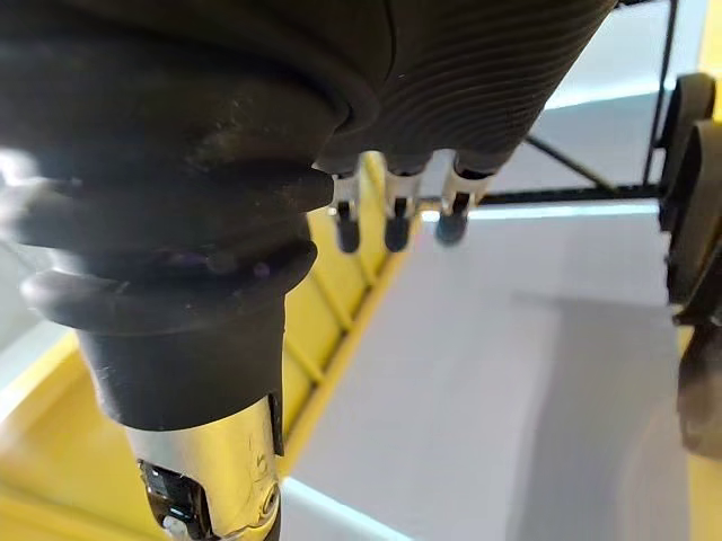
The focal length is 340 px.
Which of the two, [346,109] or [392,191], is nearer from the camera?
[346,109]

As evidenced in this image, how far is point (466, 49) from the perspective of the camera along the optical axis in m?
0.062

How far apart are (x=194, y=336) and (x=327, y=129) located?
0.046m

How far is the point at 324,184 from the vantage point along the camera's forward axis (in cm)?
6.9

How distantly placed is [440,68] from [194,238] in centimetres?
5.6

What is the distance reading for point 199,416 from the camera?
0.228 ft

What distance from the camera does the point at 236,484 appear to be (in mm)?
80

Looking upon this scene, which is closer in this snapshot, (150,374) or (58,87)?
(58,87)

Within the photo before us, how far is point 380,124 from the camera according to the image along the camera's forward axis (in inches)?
3.25

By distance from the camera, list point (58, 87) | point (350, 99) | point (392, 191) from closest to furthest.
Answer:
point (58, 87) → point (350, 99) → point (392, 191)

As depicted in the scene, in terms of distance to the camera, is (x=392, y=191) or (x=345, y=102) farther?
(x=392, y=191)

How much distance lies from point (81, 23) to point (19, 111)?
16 mm

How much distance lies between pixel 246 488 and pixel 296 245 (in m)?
0.061

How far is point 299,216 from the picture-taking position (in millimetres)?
70

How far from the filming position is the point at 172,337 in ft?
0.200

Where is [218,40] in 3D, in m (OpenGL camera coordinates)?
(-0.017, 0.030, -0.041)

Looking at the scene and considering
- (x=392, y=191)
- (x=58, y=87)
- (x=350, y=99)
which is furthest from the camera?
(x=392, y=191)

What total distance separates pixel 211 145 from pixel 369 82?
29mm

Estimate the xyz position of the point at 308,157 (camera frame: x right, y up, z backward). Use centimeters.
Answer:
(-0.9, 2.4, -6.4)

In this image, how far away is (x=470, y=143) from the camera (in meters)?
0.089

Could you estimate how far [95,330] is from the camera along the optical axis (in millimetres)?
54

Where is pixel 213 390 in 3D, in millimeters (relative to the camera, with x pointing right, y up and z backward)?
(-28, -21, -68)
